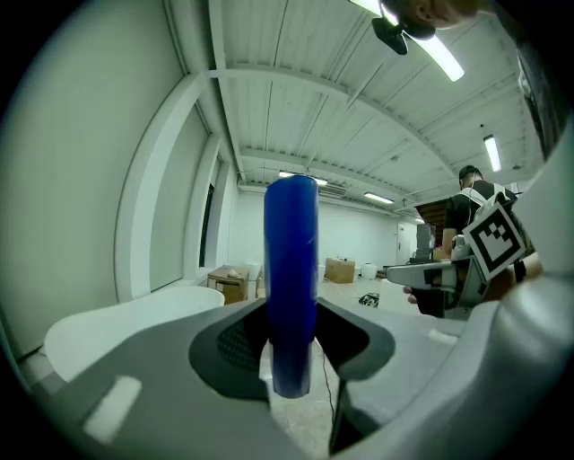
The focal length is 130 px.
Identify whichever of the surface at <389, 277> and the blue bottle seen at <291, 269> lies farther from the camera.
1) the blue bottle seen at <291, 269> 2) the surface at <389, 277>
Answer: 2
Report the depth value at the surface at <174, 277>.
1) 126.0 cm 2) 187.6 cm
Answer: 1
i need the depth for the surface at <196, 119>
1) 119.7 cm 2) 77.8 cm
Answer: 1
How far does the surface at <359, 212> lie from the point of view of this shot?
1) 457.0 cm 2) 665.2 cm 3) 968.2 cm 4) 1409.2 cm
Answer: 1
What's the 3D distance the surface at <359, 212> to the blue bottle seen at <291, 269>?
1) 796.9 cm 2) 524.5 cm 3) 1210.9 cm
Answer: 2
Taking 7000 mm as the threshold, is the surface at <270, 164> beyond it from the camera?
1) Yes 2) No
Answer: 2
